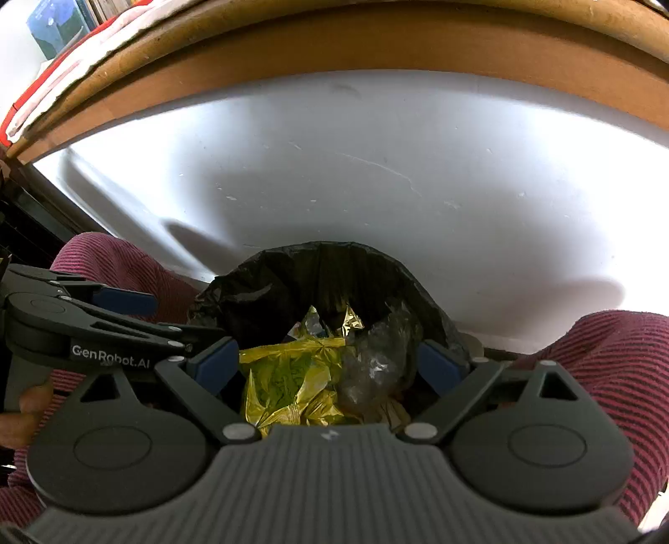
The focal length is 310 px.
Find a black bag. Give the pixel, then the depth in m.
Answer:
[293,285], 0.364 m

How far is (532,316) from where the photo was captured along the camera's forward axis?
0.36m

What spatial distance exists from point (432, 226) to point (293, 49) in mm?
205

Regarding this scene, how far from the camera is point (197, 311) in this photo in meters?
0.31

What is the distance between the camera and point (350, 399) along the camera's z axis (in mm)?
340

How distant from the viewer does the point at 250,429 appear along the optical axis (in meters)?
0.06

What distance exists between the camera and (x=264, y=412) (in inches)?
13.06

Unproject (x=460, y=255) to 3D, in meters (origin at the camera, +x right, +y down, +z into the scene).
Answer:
(0.137, -0.013, 0.310)

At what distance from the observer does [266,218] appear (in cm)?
38.0

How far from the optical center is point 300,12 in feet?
0.37

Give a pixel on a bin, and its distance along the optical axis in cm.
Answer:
(271, 296), 37.2 cm

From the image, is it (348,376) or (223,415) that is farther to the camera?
(348,376)

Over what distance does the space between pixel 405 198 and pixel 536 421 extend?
0.24 metres

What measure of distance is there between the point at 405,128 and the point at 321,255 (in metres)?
0.17

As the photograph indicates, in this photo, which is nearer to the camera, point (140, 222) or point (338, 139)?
point (338, 139)

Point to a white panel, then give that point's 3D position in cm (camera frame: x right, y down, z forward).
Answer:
(376,176), at (3.9, -7.6, 25.3)

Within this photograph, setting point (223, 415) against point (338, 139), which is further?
point (338, 139)

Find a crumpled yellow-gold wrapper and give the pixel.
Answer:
(289, 377)

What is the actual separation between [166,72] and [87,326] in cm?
18.5

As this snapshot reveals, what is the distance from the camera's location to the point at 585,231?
0.675 ft

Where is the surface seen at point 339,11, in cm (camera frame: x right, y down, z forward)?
(0.4, -12.0, 11.0)
